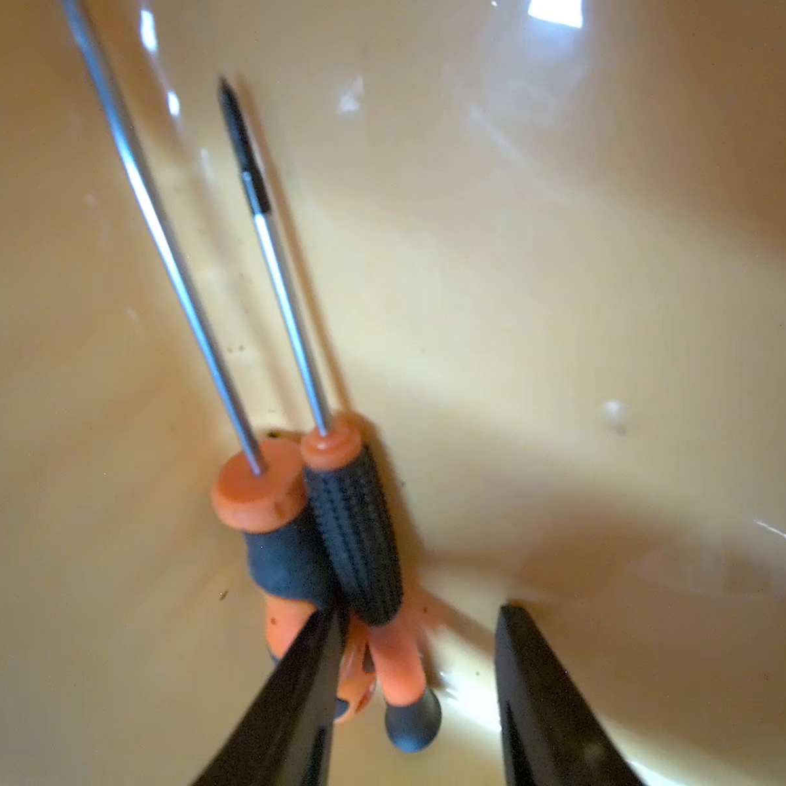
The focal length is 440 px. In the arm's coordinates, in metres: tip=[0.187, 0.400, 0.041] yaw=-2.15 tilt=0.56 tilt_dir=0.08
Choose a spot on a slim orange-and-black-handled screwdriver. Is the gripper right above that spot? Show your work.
Slim orange-and-black-handled screwdriver: pixel (354, 532)
Where the gripper would land: (433, 616)
Error right in the image ≈ -0.011 m
Error up in the image ≈ 0.024 m
Image right, in the arm's axes = (cos(yaw), sin(yaw)) = (cos(-2.15), sin(-2.15)) = (-0.547, -0.837)
Image up, in the arm's axes = (-sin(yaw), cos(yaw)) = (0.837, -0.547)
Move = error right × image right + error up × image up = -0.011 × (-0.547, -0.837) + 0.024 × (0.837, -0.547) = (0.026, -0.004) m
Target = tip + move = (0.187, 0.400) + (0.026, -0.004) = (0.213, 0.396) m
Distance to move = √(0.026² + (-0.004)²) = 0.026 m
Lined up (within 0.02 m)? 0.026 ≥ 0.02, so no
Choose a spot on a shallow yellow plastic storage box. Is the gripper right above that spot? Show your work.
Shallow yellow plastic storage box: pixel (684, 273)
Where the gripper would land: (433, 616)
Error right in the image ≈ 0.044 m
Error up in the image ≈ 0.066 m
Image right, in the arm's axes = (cos(yaw), sin(yaw)) = (cos(-2.15), sin(-2.15)) = (-0.547, -0.837)
Image up, in the arm's axes = (-sin(yaw), cos(yaw)) = (0.837, -0.547)
Move = error right × image right + error up × image up = 0.044 × (-0.547, -0.837) + 0.066 × (0.837, -0.547) = (0.031, -0.073) m
Target = tip + move = (0.187, 0.400) + (0.031, -0.073) = (0.218, 0.327) m
Distance to move = √(0.031² + (-0.073)²) = 0.079 m
Lined up (within 0.02 m)? 0.079 ≥ 0.02, so no
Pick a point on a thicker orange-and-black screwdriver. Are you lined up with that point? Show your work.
Thicker orange-and-black screwdriver: pixel (268, 502)
Where the gripper would land: (433, 616)
Error right in the image ≈ -0.026 m
Error up in the image ≈ 0.029 m
Image right, in the arm's axes = (cos(yaw), sin(yaw)) = (cos(-2.15), sin(-2.15)) = (-0.547, -0.837)
Image up, in the arm's axes = (-sin(yaw), cos(yaw)) = (0.837, -0.547)
Move = error right × image right + error up × image up = -0.026 × (-0.547, -0.837) + 0.029 × (0.837, -0.547) = (0.038, 0.006) m
Target = tip + move = (0.187, 0.400) + (0.038, 0.006) = (0.225, 0.406) m
Distance to move = √(0.038² + 0.006²) = 0.038 m
Lined up (within 0.02 m)? 0.038 ≥ 0.02, so no
